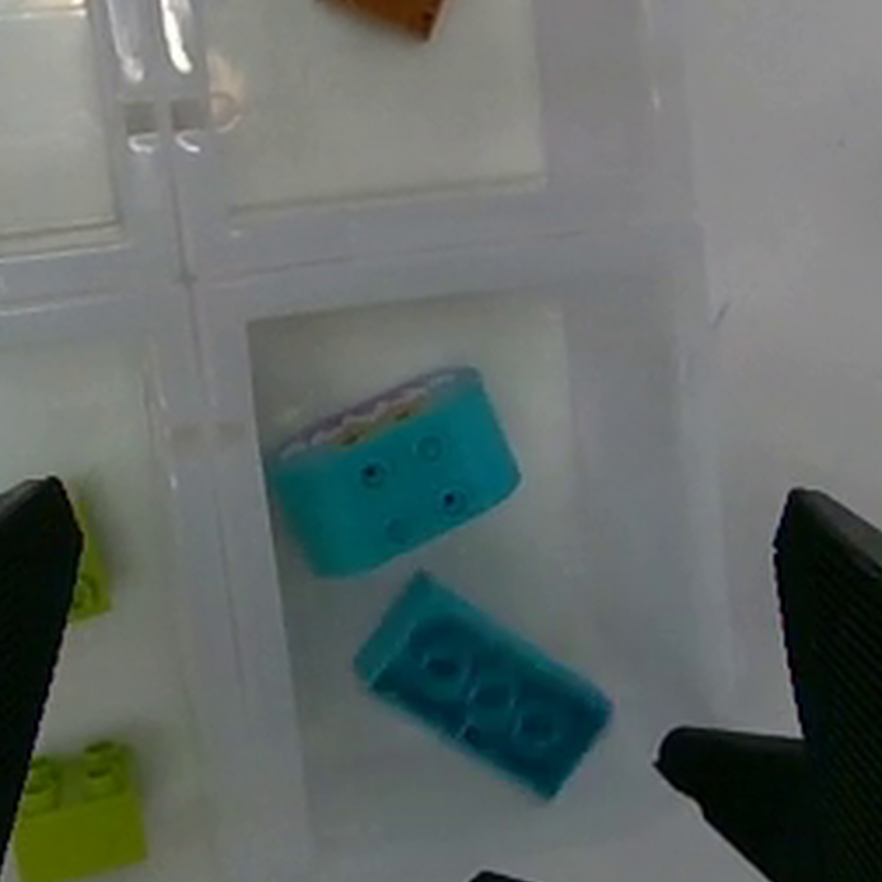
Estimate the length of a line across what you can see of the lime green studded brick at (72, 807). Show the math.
Real size ~ 3.1 cm
Opposite edges: (60, 759), (88, 871)
Size in pixels = sqrt((88 - 60)**2 + (871 - 759)**2) = 115 px
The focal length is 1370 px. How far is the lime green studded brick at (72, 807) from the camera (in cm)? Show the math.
Depth = focal length * real size / size in pixels = 1370 * 3.1 / 115 = 36.9 cm
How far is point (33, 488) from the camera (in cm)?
14.2
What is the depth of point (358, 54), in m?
0.377
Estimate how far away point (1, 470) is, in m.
0.364
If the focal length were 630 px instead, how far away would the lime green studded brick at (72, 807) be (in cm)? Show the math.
Depth = focal length * real size / size in pixels = 630 * 3.1 / 115 = 17.0 cm
